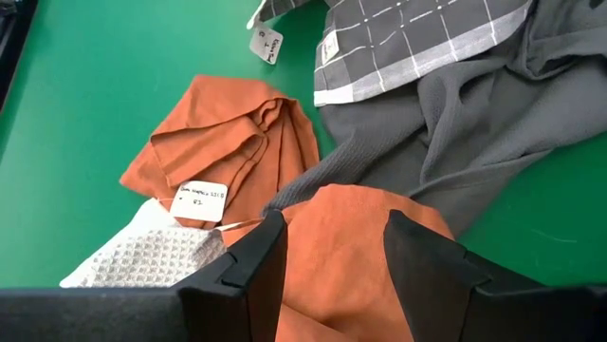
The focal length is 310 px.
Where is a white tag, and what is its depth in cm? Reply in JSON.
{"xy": [199, 200], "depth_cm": 28.5}
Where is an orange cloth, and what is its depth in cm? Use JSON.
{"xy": [232, 139], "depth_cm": 29.4}
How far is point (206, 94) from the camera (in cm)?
32.6
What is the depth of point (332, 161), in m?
0.257
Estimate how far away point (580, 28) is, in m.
0.284
